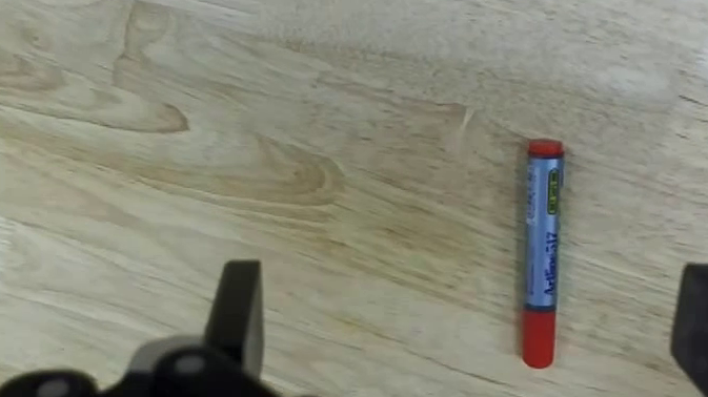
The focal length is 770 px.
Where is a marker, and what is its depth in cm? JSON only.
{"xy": [547, 150], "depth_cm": 40.0}
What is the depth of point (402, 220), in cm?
43.8
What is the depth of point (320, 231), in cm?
44.7
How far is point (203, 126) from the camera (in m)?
0.441
